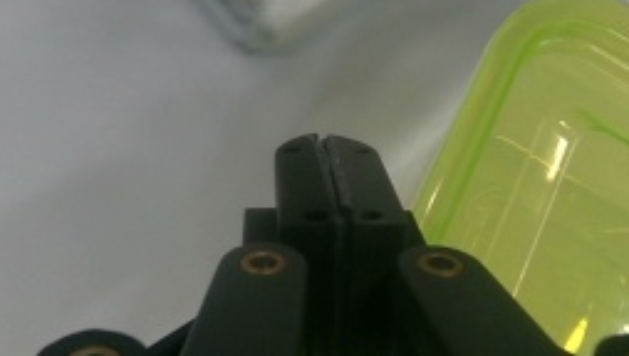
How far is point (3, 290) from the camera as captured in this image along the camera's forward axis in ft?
0.42

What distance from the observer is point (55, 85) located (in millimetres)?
141

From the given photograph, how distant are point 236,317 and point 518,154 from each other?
11.1 centimetres

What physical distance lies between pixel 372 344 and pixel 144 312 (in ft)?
0.23

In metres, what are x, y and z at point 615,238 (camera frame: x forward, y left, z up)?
(0.151, -0.082, -0.017)

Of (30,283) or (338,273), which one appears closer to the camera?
(338,273)

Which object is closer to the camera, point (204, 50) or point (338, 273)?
point (338, 273)

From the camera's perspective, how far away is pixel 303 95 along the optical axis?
0.499ft

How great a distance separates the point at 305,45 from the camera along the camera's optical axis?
15.6cm

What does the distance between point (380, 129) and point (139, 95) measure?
67 mm

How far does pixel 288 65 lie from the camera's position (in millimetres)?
153

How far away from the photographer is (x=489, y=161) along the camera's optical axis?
15.1cm

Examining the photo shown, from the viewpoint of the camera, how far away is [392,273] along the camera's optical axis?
82mm

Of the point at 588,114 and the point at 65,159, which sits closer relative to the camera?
the point at 65,159

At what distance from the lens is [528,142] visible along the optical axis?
0.15 m

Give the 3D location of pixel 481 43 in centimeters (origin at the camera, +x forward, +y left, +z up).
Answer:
(16.7, -5.0, 4.1)

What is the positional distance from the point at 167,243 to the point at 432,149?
7.7 cm

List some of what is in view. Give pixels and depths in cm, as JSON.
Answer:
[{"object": "green container", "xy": [625, 233], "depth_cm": 15.2}]
